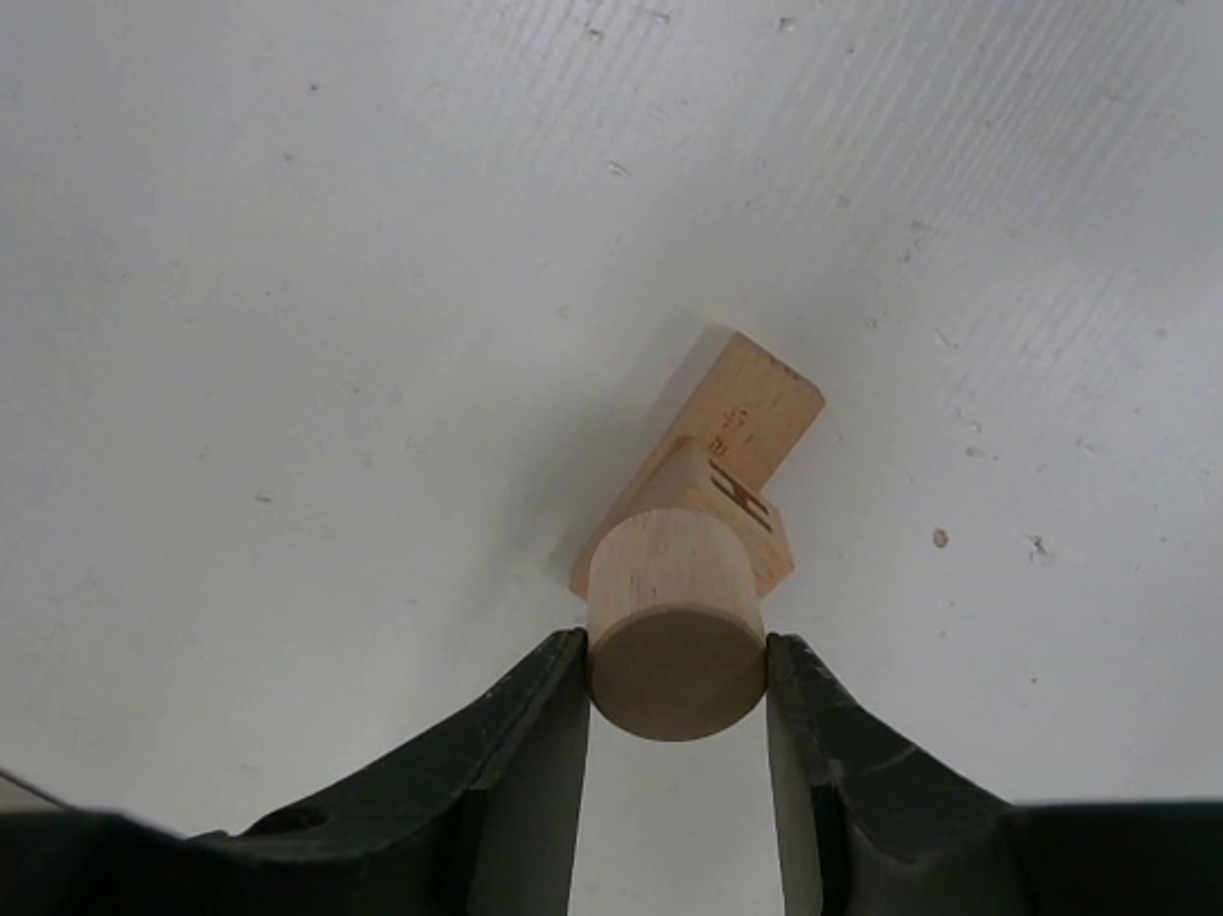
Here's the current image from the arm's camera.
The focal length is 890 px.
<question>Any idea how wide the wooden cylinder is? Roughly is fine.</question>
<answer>around 1 in</answer>
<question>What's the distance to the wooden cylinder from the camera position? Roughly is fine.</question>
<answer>around 5 in</answer>
